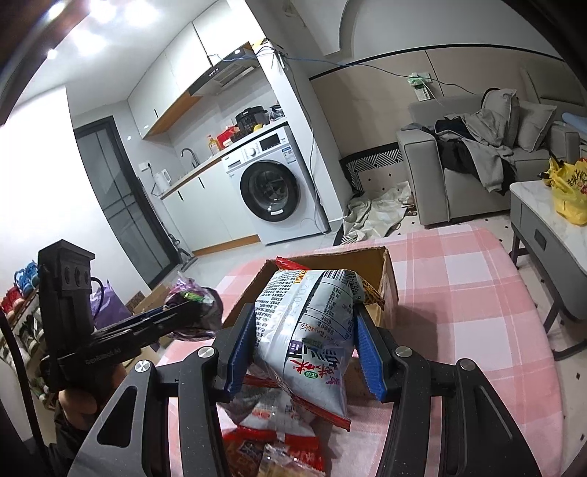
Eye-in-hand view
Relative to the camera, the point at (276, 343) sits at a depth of 9 cm.
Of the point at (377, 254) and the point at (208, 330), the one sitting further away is the point at (377, 254).
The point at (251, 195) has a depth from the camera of 170 cm.
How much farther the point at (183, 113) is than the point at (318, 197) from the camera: 41 cm.
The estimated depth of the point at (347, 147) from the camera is 184 cm.
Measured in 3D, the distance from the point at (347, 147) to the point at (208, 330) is 201 cm.
